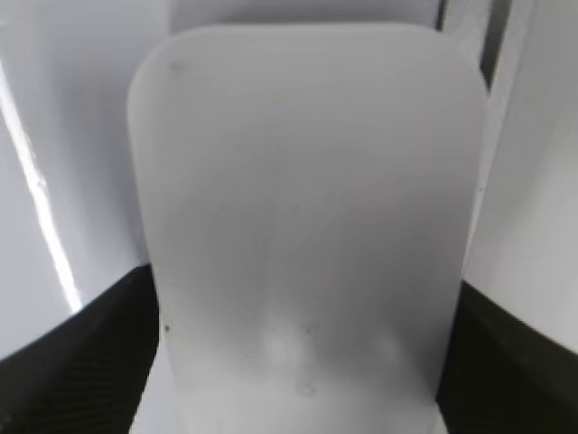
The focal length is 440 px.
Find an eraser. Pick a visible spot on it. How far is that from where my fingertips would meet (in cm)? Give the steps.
Where the fingertips would meet: at (286, 293), depth ≈ 12.1 cm
Eraser: at (307, 208), depth ≈ 8.7 cm
Forward = object depth − fingertip depth = 8.7 − 12.1 = -3.4 cm
Right of the fingertips ≈ 0.4 cm
Down from the fingertips ≈ -2.4 cm
Straight-line distance = √(forward² + right² + down²) = √((-3.4)² + 0.4² + (-2.4)²) = 4.2 cm
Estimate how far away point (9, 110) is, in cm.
11.0
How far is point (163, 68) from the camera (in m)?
0.080
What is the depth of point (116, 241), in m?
0.130
